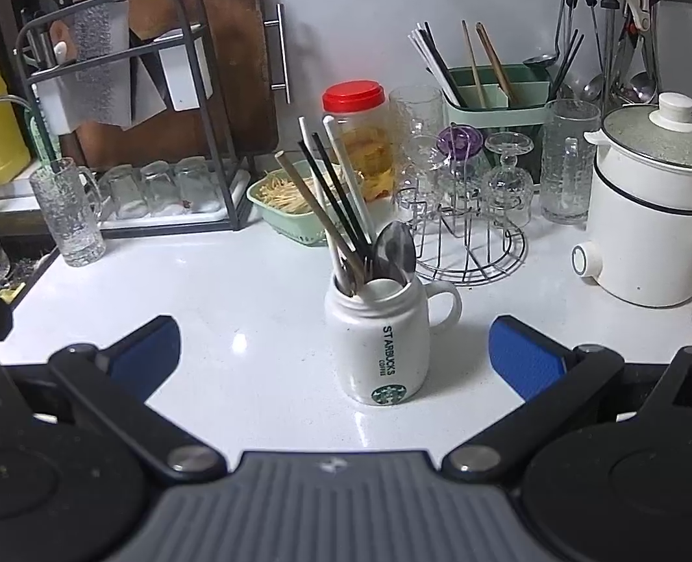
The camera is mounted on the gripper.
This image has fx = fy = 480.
What distance separates the surface at <189, 237> from the camera, in centimeters? Tell me briefly.
Close to 70.1 cm.
Give me the range from the camera to the surface at <197, 239>. In centimeters, please. Tell me briefly.
Somewhere near 69.4 cm.
With the surface at <50, 393> as zero, what's the depth of the surface at <328, 441>, in centimeters? Tell me briefly.
I'd say 33.2 cm.
Quick one: depth of the surface at <56, 165>, in centimeters? Tell me briefly.
About 64.0 cm from the camera.
